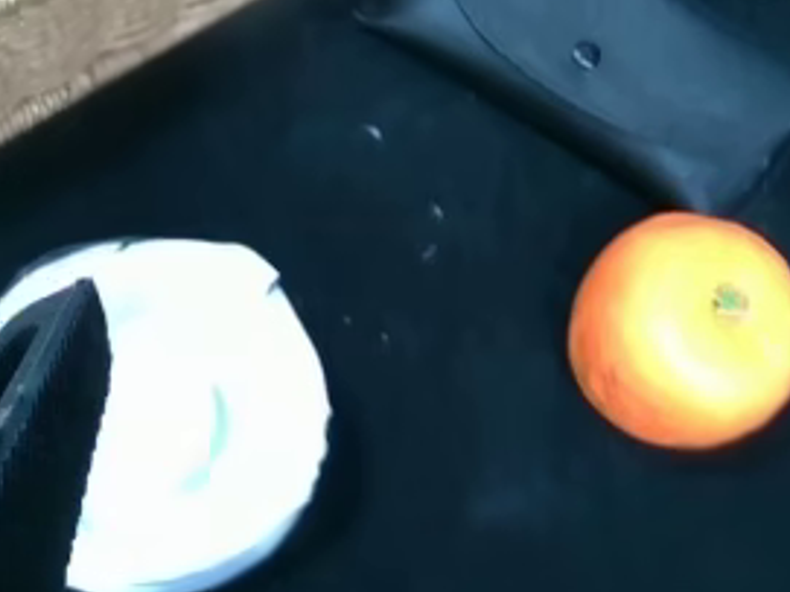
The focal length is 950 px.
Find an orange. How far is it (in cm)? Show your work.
Position in the image: (683, 345)
Edge pixels: (687, 214), (687, 447)
Size in pixels = 447 - 214 = 233 px
Actual size ≈ 7.4 cm
Distance = focal length × actual size / size in pixels = 950 × 7.4 / 233 = 30.2 cm
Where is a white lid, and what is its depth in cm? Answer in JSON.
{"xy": [217, 406], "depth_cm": 26.8}
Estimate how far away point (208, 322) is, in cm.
27.3
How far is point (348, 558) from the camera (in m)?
0.288
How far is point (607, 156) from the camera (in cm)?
34.3
